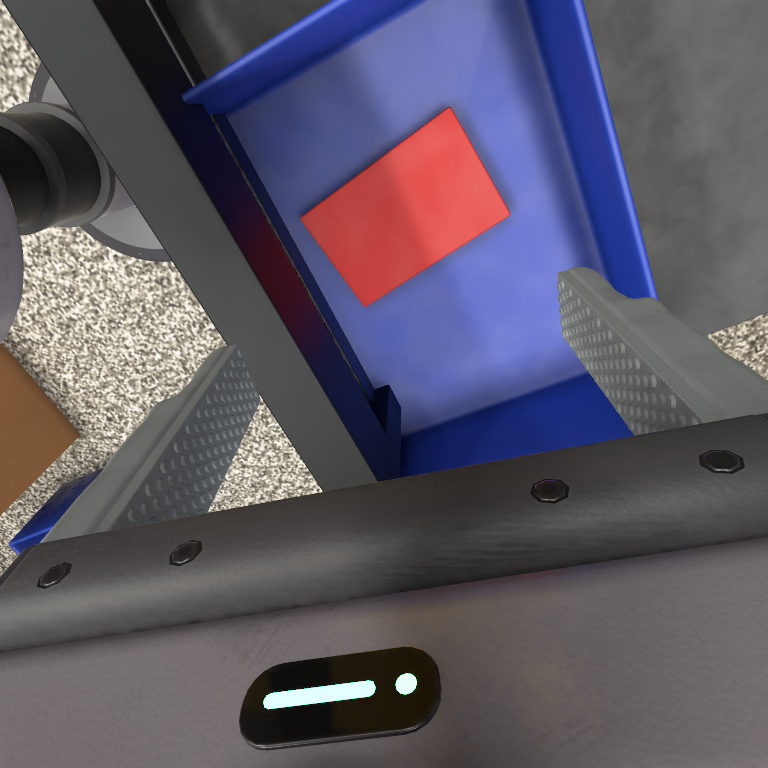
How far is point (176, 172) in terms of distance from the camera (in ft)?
0.896

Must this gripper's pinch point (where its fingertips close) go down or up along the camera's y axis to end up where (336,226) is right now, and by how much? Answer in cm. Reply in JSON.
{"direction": "up", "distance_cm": 11.0}

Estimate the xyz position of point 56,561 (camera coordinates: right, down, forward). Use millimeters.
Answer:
(-49, 27, 79)

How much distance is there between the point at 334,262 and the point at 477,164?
134 mm

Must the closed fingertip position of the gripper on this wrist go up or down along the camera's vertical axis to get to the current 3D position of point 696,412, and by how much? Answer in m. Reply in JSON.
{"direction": "down", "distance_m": 0.020}

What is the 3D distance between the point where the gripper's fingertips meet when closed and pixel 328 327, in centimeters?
26.6

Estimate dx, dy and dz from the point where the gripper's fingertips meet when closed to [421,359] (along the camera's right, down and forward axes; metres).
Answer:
(0.029, -0.007, 0.299)

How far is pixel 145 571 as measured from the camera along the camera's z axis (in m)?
0.072

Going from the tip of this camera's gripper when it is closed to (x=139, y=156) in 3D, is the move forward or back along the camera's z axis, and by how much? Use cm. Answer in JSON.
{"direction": "forward", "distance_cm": 8.5}

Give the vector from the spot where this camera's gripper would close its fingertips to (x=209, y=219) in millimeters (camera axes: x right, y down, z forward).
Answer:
(-99, -73, 98)

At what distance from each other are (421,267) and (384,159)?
3.41 inches

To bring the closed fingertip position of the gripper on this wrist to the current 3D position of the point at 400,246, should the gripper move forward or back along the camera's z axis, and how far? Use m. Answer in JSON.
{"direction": "forward", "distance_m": 0.237}

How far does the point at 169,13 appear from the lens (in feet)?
1.205

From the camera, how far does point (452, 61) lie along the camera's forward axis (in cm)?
36.8

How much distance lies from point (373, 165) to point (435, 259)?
8.6cm

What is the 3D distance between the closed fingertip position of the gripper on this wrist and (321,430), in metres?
0.171

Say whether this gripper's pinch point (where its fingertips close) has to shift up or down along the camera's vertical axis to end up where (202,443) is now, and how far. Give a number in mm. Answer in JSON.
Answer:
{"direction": "down", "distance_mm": 32}

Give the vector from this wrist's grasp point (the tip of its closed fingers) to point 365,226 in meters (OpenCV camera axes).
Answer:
(-0.020, -0.109, 0.232)

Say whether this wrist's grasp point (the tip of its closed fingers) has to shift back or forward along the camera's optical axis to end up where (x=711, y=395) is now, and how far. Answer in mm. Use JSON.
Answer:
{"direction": "back", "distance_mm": 92}

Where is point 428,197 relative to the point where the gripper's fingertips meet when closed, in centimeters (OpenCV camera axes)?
(2.9, -12.7, 21.7)
